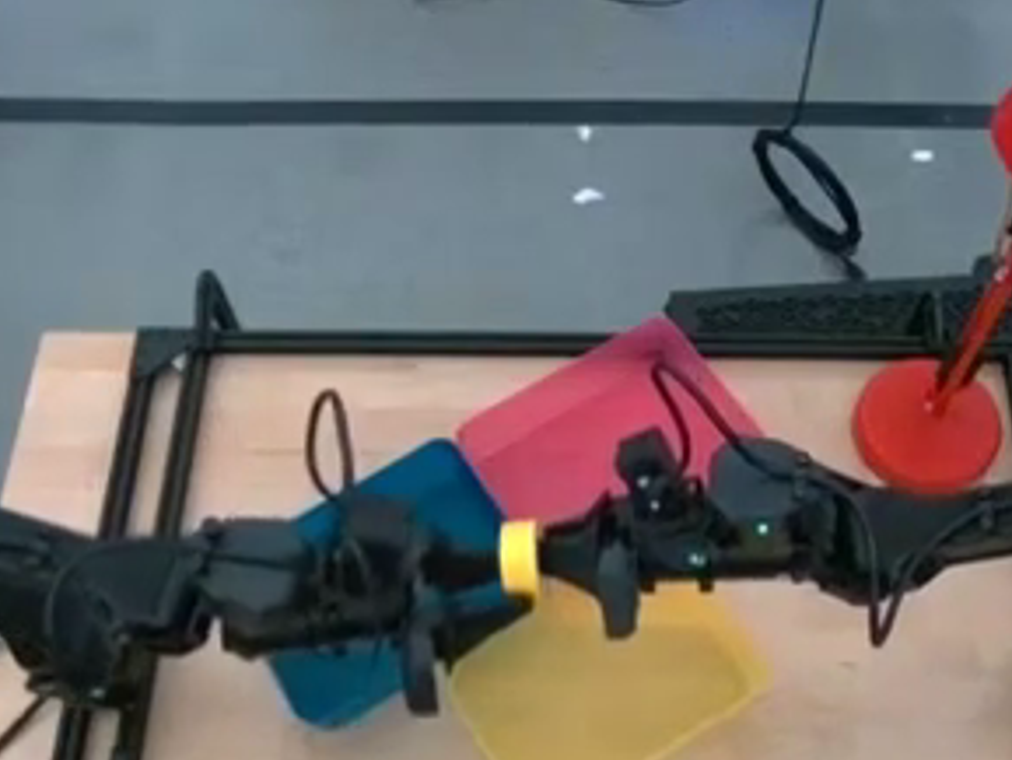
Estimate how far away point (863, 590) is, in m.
0.767
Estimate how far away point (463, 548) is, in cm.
80.8
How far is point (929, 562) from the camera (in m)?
0.751
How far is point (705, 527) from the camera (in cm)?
77.8
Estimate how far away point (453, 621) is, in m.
0.757
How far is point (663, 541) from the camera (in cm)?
78.5
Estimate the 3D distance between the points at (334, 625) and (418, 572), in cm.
7.5
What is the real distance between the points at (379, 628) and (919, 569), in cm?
36.9
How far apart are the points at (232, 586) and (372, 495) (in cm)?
11.5
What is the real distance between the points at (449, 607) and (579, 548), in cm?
10.8
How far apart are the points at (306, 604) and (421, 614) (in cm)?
7.9
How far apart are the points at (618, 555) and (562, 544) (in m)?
0.077
